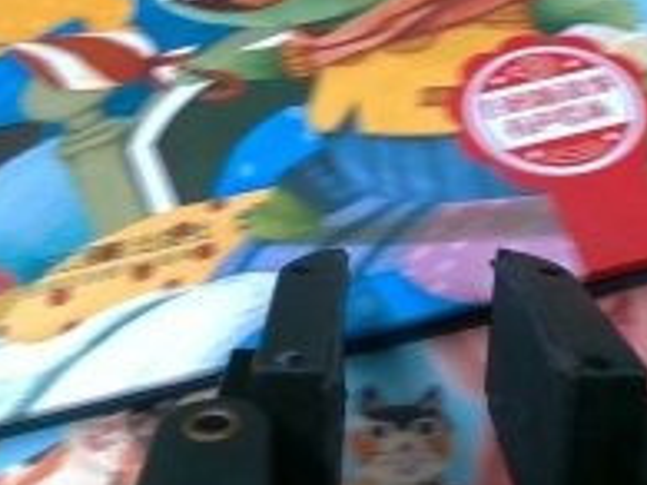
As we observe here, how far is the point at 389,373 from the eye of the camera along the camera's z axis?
0.102 meters

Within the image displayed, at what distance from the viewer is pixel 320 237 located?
0.366 feet

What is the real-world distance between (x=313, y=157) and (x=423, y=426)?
0.050 meters

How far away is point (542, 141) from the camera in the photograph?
131 mm

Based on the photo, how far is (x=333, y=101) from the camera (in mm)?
136

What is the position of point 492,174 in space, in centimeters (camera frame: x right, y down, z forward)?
(3.0, -1.2, 12.6)

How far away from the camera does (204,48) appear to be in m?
0.152

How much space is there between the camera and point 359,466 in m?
0.102

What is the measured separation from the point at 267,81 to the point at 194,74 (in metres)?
0.016

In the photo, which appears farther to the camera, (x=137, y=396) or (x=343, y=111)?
(x=343, y=111)

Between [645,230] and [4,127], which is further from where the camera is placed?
[4,127]

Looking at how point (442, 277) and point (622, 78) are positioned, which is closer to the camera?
point (442, 277)

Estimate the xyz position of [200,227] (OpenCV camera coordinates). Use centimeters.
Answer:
(-2.0, -0.2, 11.6)

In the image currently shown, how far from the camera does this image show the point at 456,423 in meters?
0.099

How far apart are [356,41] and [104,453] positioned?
0.093 metres

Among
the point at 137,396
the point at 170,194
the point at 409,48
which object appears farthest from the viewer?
the point at 409,48

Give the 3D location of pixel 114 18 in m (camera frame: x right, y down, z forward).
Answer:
(-0.046, -0.049, 0.161)

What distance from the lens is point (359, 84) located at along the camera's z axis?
0.458ft

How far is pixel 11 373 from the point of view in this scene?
0.103 metres

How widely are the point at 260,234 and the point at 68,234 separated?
3.2 centimetres

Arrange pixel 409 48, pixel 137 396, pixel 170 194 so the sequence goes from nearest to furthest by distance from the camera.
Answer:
pixel 137 396, pixel 170 194, pixel 409 48
